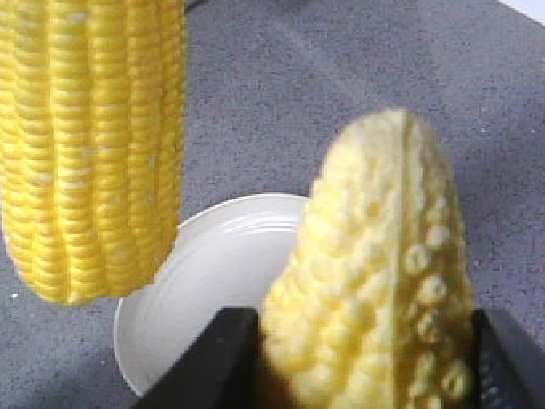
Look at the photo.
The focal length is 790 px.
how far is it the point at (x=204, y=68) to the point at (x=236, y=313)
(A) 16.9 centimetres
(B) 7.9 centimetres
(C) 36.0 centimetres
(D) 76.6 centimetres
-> (D) 76.6 centimetres
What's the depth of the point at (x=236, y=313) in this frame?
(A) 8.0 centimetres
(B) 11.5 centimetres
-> (B) 11.5 centimetres
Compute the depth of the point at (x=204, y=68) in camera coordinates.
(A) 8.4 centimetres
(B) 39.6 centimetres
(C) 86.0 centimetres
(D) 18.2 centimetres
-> (C) 86.0 centimetres
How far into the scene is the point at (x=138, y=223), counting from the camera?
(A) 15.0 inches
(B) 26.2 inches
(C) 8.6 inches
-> (C) 8.6 inches
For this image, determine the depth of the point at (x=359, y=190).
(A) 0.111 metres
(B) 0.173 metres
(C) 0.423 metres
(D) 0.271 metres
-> (A) 0.111 metres
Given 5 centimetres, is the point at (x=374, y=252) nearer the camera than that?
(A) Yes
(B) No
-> (B) No
